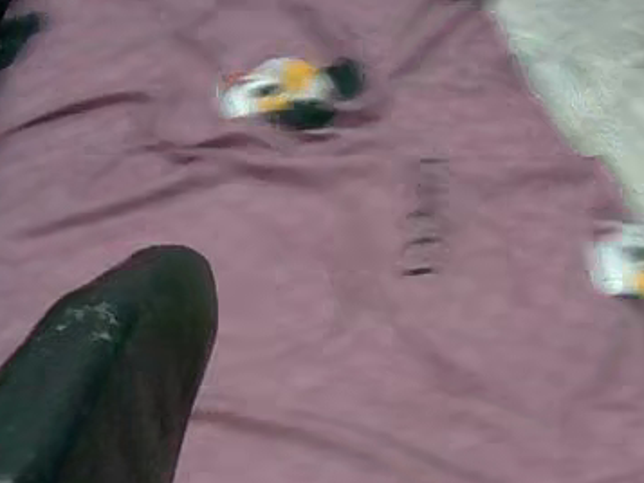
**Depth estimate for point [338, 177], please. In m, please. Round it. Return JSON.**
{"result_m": 0.55}

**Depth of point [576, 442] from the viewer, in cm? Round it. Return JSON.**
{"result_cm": 41}

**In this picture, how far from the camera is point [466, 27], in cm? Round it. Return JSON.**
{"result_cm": 72}

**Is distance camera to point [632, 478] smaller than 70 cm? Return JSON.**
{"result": true}

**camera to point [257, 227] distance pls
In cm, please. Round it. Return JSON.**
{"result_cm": 52}

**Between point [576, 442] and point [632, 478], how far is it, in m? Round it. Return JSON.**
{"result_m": 0.03}

